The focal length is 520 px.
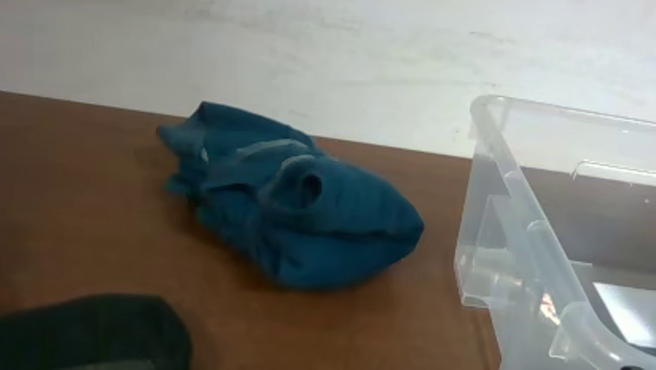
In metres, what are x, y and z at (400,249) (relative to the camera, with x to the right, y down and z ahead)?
(0.056, 0.050, 0.394)

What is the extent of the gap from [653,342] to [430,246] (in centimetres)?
18.7

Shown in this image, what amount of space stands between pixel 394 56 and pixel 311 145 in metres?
0.194

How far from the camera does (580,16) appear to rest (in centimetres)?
55.1

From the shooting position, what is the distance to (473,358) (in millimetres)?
336

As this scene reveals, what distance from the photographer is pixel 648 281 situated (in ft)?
1.397

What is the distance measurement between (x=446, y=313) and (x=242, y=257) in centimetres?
16.2

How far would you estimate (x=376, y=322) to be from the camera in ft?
1.173

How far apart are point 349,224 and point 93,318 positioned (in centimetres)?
16.9

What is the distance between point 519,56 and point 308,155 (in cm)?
31.4

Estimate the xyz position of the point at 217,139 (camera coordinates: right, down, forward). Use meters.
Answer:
(-0.094, -0.038, 0.456)

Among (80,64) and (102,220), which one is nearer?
(102,220)

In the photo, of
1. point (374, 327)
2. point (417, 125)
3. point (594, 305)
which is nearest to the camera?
point (374, 327)

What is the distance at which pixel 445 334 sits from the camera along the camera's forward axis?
354mm

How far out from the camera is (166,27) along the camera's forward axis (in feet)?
1.956

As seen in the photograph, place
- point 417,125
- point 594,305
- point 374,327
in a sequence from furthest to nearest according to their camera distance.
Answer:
point 417,125 > point 594,305 > point 374,327

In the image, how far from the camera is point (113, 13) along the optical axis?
23.40 inches

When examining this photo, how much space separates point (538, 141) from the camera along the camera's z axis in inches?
15.52

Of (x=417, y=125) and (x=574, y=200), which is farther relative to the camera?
(x=417, y=125)

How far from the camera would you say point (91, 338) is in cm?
27.4

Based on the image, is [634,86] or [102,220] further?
[634,86]

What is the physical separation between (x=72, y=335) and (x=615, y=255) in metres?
0.423

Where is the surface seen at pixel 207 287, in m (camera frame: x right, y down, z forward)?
(-0.085, 0.074, 0.373)
